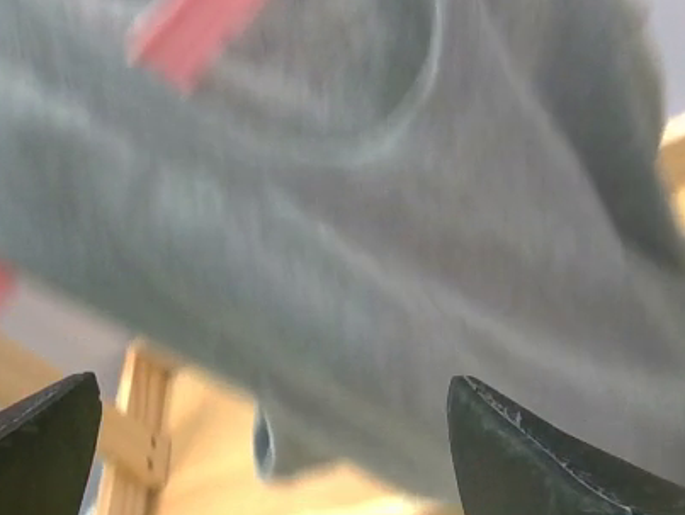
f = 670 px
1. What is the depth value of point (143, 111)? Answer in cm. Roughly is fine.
15 centimetres
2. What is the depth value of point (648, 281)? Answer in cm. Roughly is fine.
27 centimetres
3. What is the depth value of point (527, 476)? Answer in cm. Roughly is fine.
10 centimetres
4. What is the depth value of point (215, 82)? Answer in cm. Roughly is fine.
17 centimetres
